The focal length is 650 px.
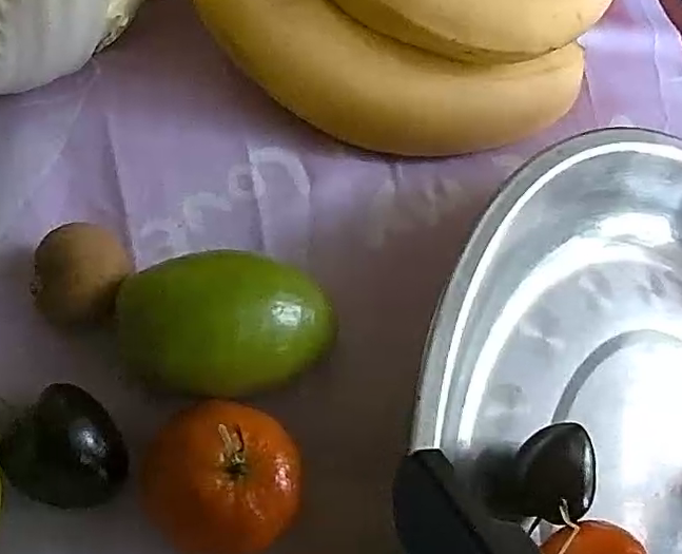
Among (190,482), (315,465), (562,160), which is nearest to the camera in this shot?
(190,482)

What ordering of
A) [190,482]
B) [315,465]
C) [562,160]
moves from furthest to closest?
[562,160] > [315,465] > [190,482]

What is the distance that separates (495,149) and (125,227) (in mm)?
137

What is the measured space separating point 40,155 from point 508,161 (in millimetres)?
163

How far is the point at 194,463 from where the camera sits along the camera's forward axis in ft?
0.436

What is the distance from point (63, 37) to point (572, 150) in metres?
0.155

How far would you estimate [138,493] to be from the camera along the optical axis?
0.487 feet

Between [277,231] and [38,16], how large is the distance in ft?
0.295

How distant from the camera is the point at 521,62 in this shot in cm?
21.7

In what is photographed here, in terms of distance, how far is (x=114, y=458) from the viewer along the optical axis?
0.455 ft

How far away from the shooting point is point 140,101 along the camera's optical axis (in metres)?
0.189

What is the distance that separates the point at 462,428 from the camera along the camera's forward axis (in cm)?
17.7

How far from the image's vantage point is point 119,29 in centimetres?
18.2

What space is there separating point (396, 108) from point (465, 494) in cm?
12.8

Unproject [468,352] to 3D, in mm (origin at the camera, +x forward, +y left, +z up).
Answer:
(174, -35, -20)

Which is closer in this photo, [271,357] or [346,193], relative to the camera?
[271,357]

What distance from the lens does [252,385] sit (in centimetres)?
15.1

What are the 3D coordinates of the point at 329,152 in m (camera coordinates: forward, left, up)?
(0.205, 0.003, 0.039)

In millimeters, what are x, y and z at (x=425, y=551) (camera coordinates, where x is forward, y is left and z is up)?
(104, -17, -46)

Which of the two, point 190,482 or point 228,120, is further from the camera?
point 228,120

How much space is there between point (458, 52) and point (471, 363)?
9.3 centimetres

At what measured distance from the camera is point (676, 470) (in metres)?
0.205

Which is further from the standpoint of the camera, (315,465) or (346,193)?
(346,193)
